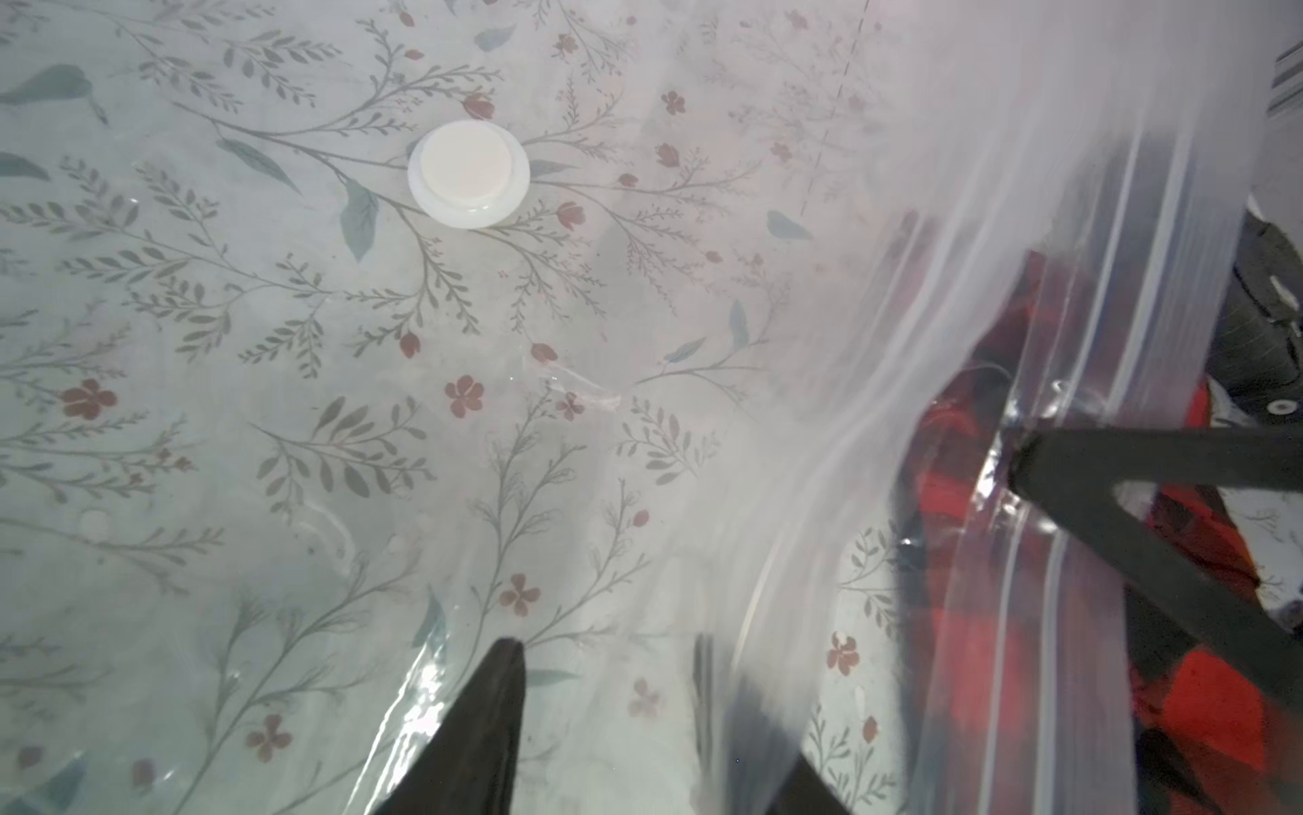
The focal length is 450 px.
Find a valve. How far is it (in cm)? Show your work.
Pixel: (468, 173)
Edges: (407, 174), (530, 174)
Span in pixels = 530 − 407 = 123 px
Real span ≈ 5.7 cm
Depth = focal length × real span ÷ span in pixels = 450 × 5.7 ÷ 123 = 20.9 cm
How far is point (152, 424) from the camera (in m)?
0.161
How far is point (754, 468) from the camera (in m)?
0.208
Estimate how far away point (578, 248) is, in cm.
22.2
